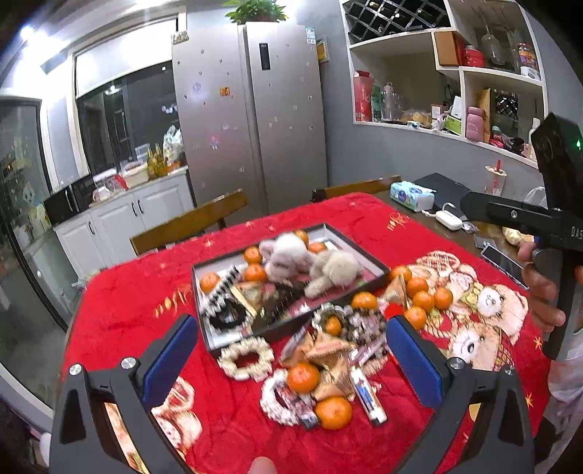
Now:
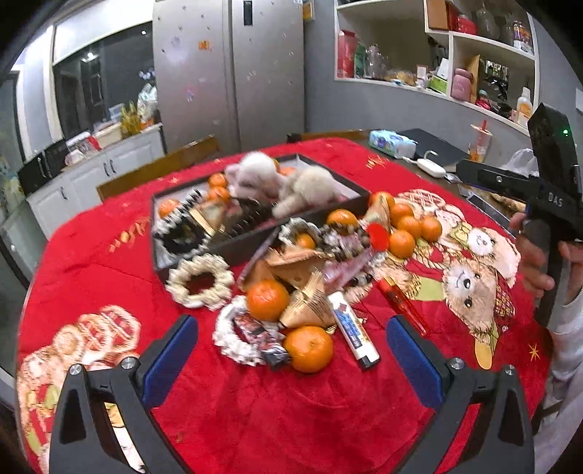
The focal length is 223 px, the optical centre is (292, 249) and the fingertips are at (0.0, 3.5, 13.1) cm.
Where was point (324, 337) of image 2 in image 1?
[345, 404]
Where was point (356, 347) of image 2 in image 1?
[369, 411]
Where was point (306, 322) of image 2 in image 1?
[332, 395]
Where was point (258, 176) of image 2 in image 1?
[291, 259]
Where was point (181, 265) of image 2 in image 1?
[231, 347]
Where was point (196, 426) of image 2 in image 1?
[245, 467]
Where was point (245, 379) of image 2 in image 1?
[285, 434]
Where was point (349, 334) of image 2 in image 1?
[364, 401]
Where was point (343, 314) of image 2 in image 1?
[361, 387]
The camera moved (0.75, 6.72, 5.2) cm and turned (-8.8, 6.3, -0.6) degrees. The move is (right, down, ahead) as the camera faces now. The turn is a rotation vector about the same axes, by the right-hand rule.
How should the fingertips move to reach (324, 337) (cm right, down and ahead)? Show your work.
Same point in image 1: (345, 404)
Lens distortion: too large to triangulate
Estimated depth ≈ 16.8 cm
Right of the camera ≈ 2.6 cm
Down from the camera ≈ 7.0 cm
From the fingertips = (right, down, depth) - fingertips = (2.6, 7.0, 16.8) - (0.0, 3.5, 13.1) = (2.6, 3.5, 3.7) cm
Would closing now pinch that exact spot? no
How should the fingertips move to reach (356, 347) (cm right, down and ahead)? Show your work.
Same point in image 1: (369, 411)
Lens distortion: too large to triangulate
Estimated depth ≈ 17.7 cm
Right of the camera ≈ 5.6 cm
Down from the camera ≈ 8.6 cm
From the fingertips = (right, down, depth) - fingertips = (5.6, 8.6, 17.7) - (0.0, 3.5, 13.1) = (5.6, 5.1, 4.6) cm
Would closing now pinch that exact spot? no
